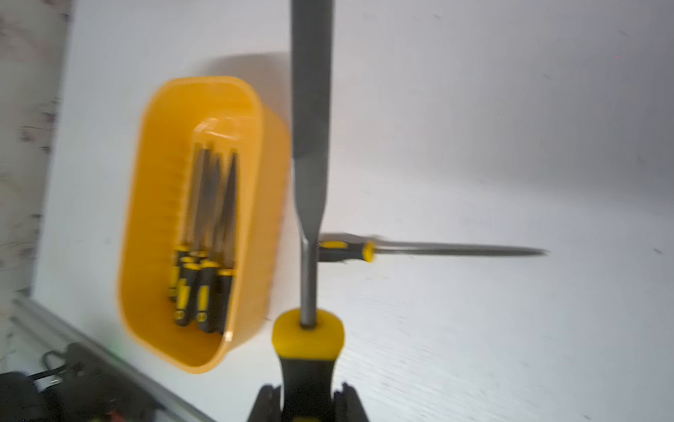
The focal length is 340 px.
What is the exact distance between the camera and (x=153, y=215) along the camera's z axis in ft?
1.219

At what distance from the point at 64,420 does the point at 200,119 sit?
0.353 m

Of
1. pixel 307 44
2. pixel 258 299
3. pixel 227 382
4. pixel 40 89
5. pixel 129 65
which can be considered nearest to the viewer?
pixel 307 44

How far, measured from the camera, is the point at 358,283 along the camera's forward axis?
0.973 ft

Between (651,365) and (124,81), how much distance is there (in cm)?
59.4

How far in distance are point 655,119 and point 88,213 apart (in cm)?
61.3

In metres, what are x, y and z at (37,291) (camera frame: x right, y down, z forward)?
(-0.504, 0.126, 0.516)

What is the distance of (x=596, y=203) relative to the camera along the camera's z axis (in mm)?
239

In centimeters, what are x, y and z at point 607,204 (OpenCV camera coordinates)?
(16.8, -0.4, 23.7)

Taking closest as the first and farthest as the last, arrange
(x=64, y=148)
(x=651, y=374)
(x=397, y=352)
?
(x=651, y=374) < (x=397, y=352) < (x=64, y=148)

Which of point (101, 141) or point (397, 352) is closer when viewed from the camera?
point (397, 352)

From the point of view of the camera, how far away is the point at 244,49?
36.6 centimetres

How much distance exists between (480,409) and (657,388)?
98 millimetres

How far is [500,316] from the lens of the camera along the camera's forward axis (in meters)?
0.255

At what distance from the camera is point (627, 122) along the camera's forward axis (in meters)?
0.236

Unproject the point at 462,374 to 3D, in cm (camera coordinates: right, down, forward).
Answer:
(8.9, 11.1, 26.2)

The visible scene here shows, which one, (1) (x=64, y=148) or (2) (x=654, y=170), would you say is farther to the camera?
(1) (x=64, y=148)

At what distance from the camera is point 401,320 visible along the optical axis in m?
0.281

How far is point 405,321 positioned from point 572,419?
0.369 ft

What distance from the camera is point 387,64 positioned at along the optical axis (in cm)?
29.9

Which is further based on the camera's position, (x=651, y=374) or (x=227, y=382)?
(x=227, y=382)

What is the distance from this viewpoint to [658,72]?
0.760 ft

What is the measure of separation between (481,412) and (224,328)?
229mm
